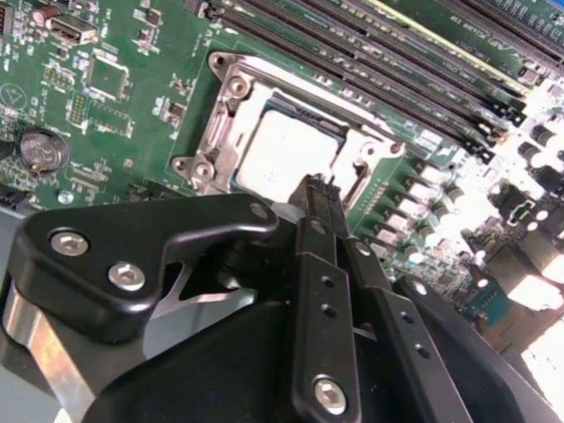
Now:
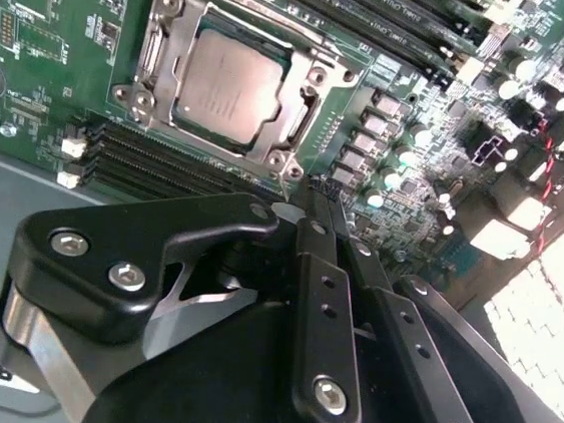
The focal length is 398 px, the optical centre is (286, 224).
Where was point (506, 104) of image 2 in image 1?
[535, 170]
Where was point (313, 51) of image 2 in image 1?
[364, 127]
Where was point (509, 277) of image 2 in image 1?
[544, 327]
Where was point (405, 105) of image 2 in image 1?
[444, 172]
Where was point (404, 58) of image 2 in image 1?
[445, 133]
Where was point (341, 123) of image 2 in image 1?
[385, 189]
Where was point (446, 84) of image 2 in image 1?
[487, 157]
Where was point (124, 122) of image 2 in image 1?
[180, 189]
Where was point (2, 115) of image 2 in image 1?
[61, 184]
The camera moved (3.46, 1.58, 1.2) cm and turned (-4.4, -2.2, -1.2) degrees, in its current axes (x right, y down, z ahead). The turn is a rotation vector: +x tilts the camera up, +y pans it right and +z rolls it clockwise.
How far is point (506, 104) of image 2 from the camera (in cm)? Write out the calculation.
Match in image 1: (535, 170)
Lens distortion: small
With the camera's turn undone = (535, 170) rotated by (4.4, 2.2, 1.2) degrees = (562, 142)
Shift in x = 562 − 506 = 56 px
Pixels from centre = 562 − 286 = 276 px
Depth = (focal length × move right − pixels from centre × move ahead) / shift = (398 × 3.46 − 276 × 1.2) / 56 = (1377.08 − 331.2) / 56 = 1045.88 / 56 = 18.7 cm
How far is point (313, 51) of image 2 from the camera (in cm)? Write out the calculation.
Match in image 1: (364, 127)
Lens distortion: small
With the camera's turn undone = (364, 127) rotated by (4.4, 2.2, 1.2) degrees = (384, 95)
Shift in x = 384 − 313 = 71 px
Pixels from centre = 384 − 286 = 98 px
Depth = (focal length × move right − pixels from centre × move ahead) / shift = (398 × 3.46 − 98 × 1.2) / 71 = (1377.08 − 117.6) / 71 = 1259.48 / 71 = 17.7 cm
